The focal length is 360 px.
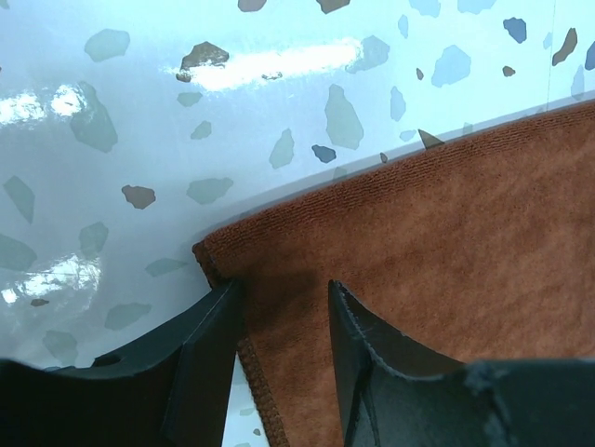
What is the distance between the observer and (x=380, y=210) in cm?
16.2

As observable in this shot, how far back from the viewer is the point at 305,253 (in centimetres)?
15.4

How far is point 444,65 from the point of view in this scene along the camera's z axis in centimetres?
15.8

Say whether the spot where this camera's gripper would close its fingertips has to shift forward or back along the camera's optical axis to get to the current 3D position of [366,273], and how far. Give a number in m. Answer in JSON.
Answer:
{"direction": "forward", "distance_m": 0.020}

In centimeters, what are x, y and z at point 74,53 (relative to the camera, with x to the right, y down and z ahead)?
(-7.2, -5.4, 11.2)

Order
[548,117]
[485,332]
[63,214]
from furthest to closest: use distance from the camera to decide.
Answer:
1. [485,332]
2. [548,117]
3. [63,214]

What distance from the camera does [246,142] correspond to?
0.453 feet

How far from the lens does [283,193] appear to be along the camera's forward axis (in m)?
0.15

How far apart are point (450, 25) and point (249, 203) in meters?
0.11

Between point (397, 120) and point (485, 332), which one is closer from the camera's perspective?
point (397, 120)

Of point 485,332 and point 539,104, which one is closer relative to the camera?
point 539,104

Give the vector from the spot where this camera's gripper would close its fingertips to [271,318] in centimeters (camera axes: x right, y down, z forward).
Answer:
(-0.6, 1.6, 0.9)

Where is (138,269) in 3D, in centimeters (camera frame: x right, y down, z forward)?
(-6.3, 1.6, 13.8)

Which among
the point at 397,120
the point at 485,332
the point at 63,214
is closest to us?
the point at 63,214

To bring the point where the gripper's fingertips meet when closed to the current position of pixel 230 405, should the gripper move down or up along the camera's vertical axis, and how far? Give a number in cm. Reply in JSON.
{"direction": "down", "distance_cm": 6.0}

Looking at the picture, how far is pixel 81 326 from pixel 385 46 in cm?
16.2

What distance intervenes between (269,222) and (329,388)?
9.4 cm

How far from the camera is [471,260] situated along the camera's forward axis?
189 mm

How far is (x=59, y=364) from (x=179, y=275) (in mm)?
56

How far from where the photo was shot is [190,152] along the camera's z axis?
132mm

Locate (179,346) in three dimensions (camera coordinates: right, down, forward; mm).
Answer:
(-28, 27, 80)

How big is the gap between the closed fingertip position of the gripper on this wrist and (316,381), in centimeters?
6.0

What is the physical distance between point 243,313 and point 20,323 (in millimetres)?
80

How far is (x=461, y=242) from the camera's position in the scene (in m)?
0.18

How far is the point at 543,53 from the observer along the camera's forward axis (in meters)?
0.17

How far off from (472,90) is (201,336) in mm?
157

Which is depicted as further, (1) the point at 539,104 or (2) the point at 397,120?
(1) the point at 539,104
